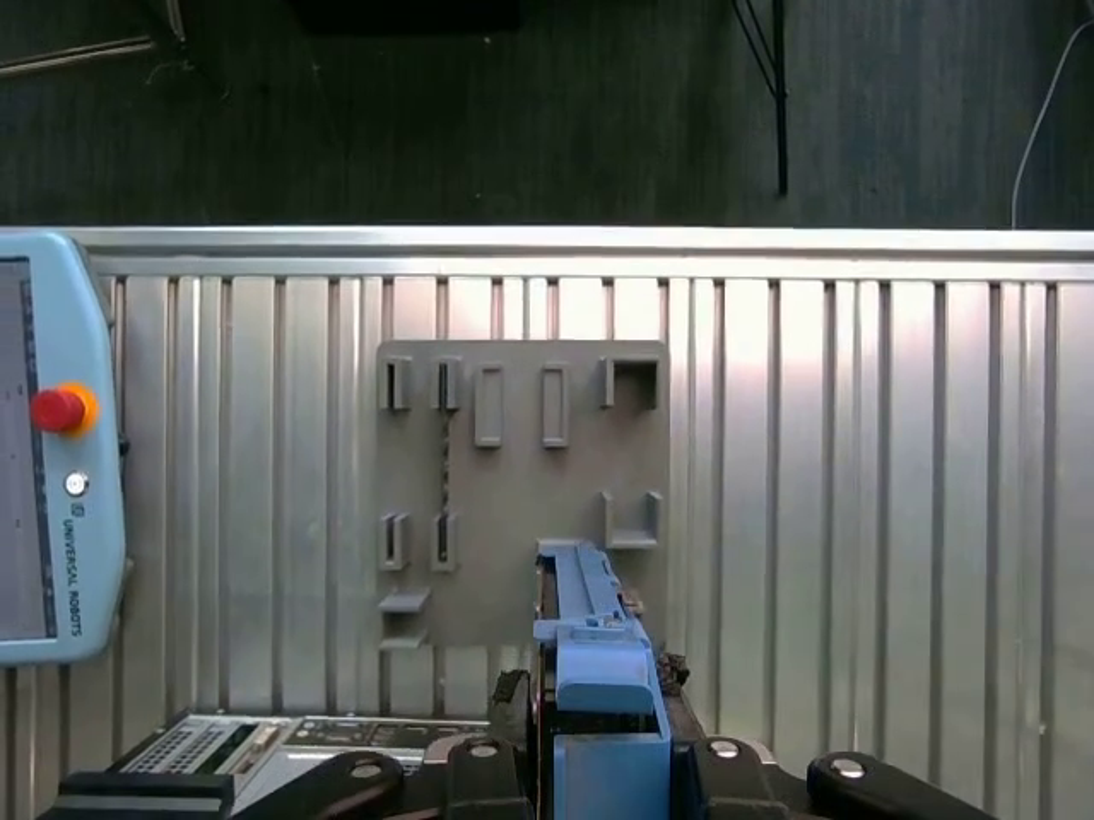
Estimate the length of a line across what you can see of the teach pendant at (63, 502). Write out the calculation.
Actual size ≈ 28.9 cm
Edge pixels: (63, 234), (63, 661)
Size in the image = 661 - 234 = 427 px
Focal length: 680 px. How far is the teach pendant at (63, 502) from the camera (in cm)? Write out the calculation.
Depth = focal length * actual size / size in the image = 680 * 28.9 / 427 = 46.0 cm
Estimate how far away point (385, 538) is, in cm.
46.1
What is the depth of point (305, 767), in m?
0.410
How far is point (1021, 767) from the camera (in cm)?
48.3
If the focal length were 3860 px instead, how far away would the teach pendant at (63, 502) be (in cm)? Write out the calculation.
Depth = focal length * actual size / size in the image = 3860 * 28.9 / 427 = 261.3 cm
